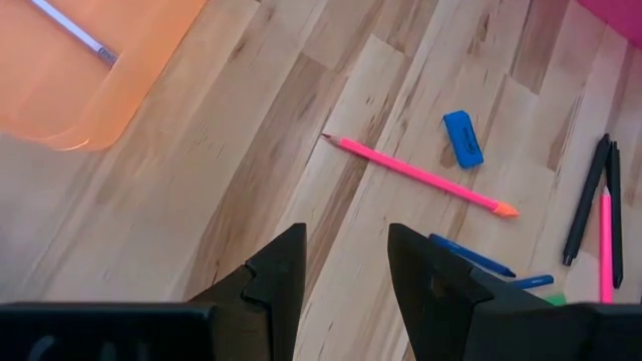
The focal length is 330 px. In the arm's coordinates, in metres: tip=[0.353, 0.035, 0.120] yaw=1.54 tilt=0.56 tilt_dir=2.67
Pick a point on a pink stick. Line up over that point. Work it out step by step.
Pink stick: pixel (605, 206)
Where the gripper would land: (290, 237)
Error right in the image ≈ 0.316 m
Error up in the image ≈ 0.027 m
Image right, in the arm's axes = (cos(yaw), sin(yaw)) = (cos(1.54), sin(1.54)) = (0.031, 1.000)
Image up, in the arm's axes = (-sin(yaw), cos(yaw)) = (-1.000, 0.031)
Move = error right * image right + error up * image up = 0.316 * (0.031, 1.000) + 0.027 * (-1.000, 0.031) = (-0.017, 0.317) m
New position = tip + move = (0.353, 0.035) + (-0.017, 0.317) = (0.336, 0.352) m
Distance to move = sqrt((-0.017)^2 + 0.317^2) = 0.317 m
Already lined up (within 0.02 m)? 0.317 >= 0.02, so no
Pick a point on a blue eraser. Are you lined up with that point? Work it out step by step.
Blue eraser: pixel (457, 121)
Where the gripper would land: (290, 237)
Error right in the image ≈ 0.147 m
Error up in the image ≈ 0.099 m
Image right, in the arm's axes = (cos(yaw), sin(yaw)) = (cos(1.54), sin(1.54)) = (0.031, 1.000)
Image up, in the arm's axes = (-sin(yaw), cos(yaw)) = (-1.000, 0.031)
Move = error right * image right + error up * image up = 0.147 * (0.031, 1.000) + 0.099 * (-1.000, 0.031) = (-0.094, 0.150) m
New position = tip + move = (0.353, 0.035) + (-0.094, 0.150) = (0.259, 0.185) m
Distance to move = sqrt((-0.094)^2 + 0.150^2) = 0.177 m
Lined up (within 0.02 m)? 0.177 >= 0.02, so no
